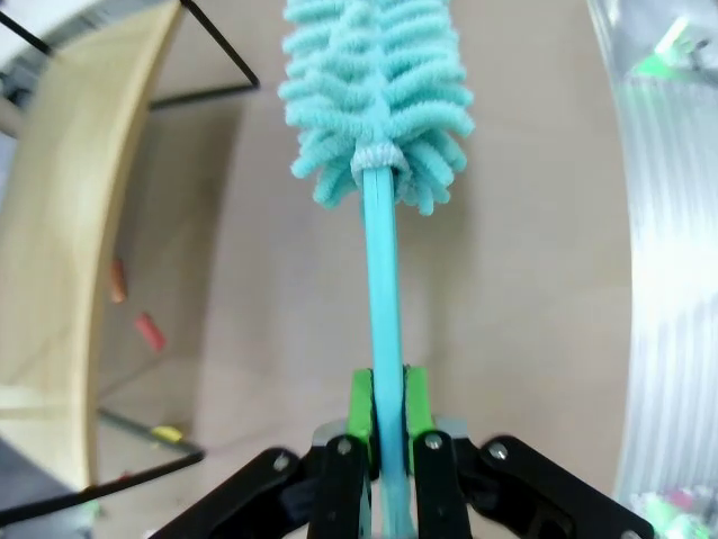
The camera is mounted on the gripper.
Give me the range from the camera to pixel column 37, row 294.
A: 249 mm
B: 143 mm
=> A: 249 mm
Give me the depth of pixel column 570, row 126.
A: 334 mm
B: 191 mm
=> A: 334 mm
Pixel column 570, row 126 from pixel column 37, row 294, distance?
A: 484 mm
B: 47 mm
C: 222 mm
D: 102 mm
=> A: 484 mm
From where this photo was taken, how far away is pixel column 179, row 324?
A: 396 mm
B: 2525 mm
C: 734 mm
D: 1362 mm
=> A: 396 mm
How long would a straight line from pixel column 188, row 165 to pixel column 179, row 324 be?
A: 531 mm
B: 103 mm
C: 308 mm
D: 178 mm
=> D: 178 mm
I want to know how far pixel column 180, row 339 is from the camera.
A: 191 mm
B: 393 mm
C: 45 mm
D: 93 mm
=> B: 393 mm
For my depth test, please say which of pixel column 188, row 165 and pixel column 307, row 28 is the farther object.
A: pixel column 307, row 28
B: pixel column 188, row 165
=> B: pixel column 188, row 165
